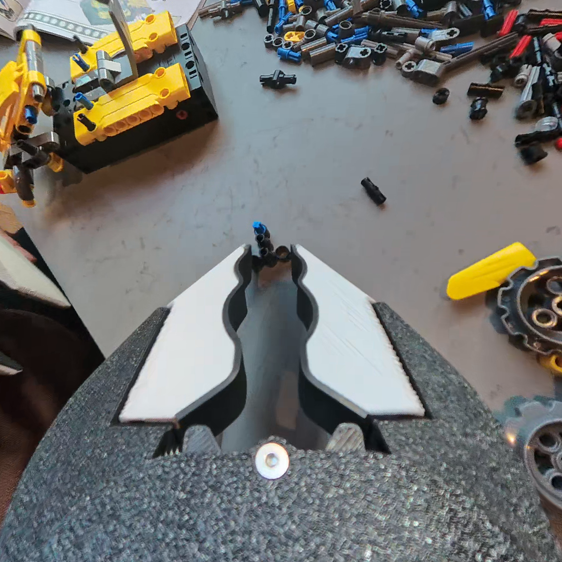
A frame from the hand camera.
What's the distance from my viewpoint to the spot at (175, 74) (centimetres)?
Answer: Somewhere near 16.1 cm.
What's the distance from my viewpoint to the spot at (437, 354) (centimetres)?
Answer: Somewhere near 7.9 cm.
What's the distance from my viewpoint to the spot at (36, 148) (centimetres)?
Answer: Somewhere near 16.8 cm.
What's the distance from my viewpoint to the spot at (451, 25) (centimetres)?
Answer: Somewhere near 16.3 cm.
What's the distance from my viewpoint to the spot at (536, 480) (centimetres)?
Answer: Somewhere near 10.5 cm.
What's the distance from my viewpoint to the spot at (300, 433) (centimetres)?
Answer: Somewhere near 13.6 cm.
